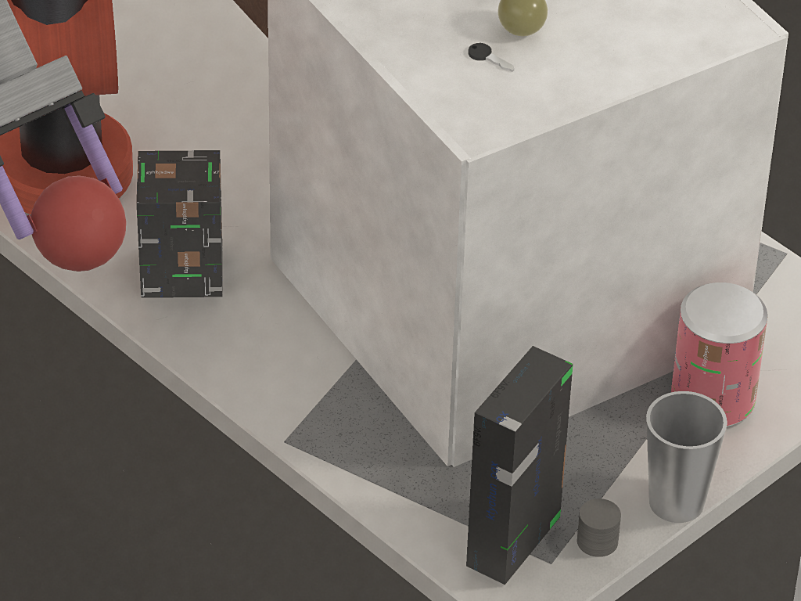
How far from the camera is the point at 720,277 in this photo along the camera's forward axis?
2694 millimetres

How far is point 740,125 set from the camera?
257.6cm

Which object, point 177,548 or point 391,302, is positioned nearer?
point 391,302

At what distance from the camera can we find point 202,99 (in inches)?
118.10

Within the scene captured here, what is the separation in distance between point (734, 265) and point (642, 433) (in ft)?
0.542

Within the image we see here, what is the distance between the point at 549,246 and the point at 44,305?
162.8 centimetres

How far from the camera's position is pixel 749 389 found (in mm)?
2671

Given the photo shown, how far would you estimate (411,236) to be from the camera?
254.9 cm

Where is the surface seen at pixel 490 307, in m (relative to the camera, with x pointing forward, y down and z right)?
(2.544, 0.006, 0.073)

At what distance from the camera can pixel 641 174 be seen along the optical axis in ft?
8.344

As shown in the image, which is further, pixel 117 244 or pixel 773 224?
pixel 773 224

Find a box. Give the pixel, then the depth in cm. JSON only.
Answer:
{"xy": [518, 464], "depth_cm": 246.8}

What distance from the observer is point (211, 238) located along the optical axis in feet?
9.022

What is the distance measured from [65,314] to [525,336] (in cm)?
154.6

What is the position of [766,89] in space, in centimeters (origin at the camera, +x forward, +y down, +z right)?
(256.5, -17.4, 30.2)

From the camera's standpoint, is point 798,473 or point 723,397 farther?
point 798,473

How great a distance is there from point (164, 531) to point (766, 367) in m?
1.211

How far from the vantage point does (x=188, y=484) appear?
3.831 m
